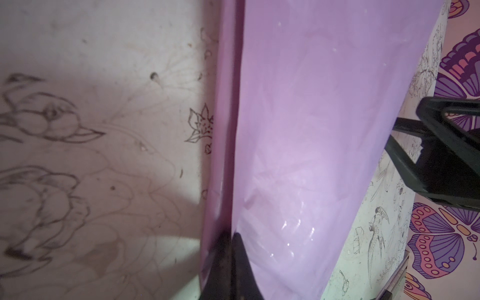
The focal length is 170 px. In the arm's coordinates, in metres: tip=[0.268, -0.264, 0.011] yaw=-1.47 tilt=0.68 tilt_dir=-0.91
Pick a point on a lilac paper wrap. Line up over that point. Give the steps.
Lilac paper wrap: at (330, 56)
Going straight down, the gripper lands at: (224, 239)
Gap right in the image ≈ 0.053 m
Gap up in the image ≈ 0.096 m
Image right, in the arm's axes = (cos(yaw), sin(yaw)) = (cos(-1.47), sin(-1.47)) = (0.101, -0.995)
Image up, in the arm's axes = (-sin(yaw), cos(yaw)) = (0.995, 0.101)
Move = gap right × image right + gap up × image up = 0.053 × (0.101, -0.995) + 0.096 × (0.995, 0.101) = (0.101, -0.043) m
Goal = tip + move = (0.268, -0.264) + (0.101, -0.043) = (0.369, -0.307) m
Length of the move = √(0.101² + (-0.043)²) = 0.110 m
Lined up before moving (within 0.02 m)? 0.110 ≥ 0.02, so no
